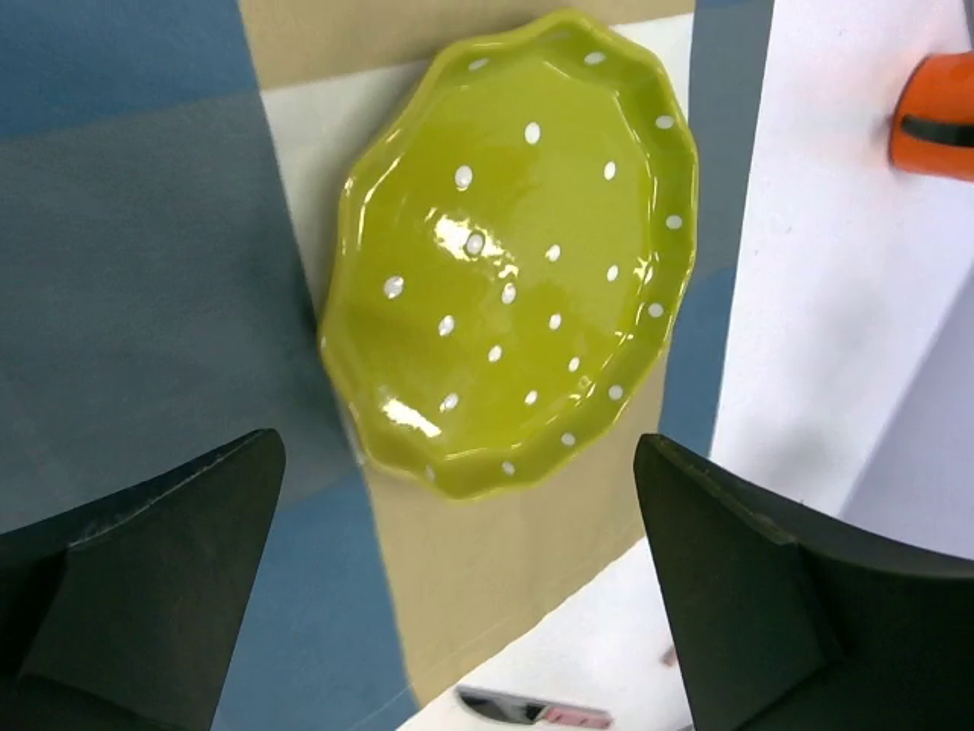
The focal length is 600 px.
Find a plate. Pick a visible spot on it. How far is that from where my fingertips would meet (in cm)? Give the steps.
Where the fingertips would meet: pixel (458, 443), depth: about 14.9 cm
Plate: pixel (519, 213), depth: about 23.4 cm
Ahead = object depth - fingertip depth = 23.4 - 14.9 = 8.5 cm
Right of the fingertips: about 2.1 cm
Down from the fingertips: about -8.0 cm
Distance = sqrt(ahead^2 + right^2 + down^2) = sqrt(8.5^2 + 2.1^2 + (-8.0)^2) = 11.9 cm
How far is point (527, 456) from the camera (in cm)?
28.7
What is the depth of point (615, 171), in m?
0.26
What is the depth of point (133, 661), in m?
0.09
